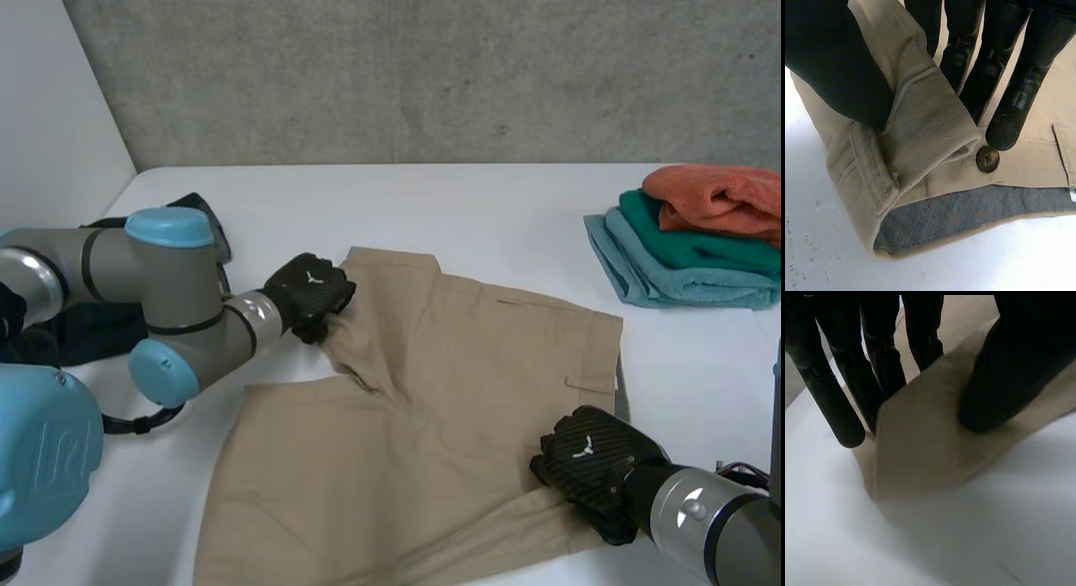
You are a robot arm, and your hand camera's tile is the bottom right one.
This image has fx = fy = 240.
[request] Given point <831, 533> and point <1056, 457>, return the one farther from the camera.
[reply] Point <831, 533>
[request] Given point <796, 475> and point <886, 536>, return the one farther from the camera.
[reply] Point <796, 475>
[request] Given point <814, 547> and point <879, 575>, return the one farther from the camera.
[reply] Point <814, 547>
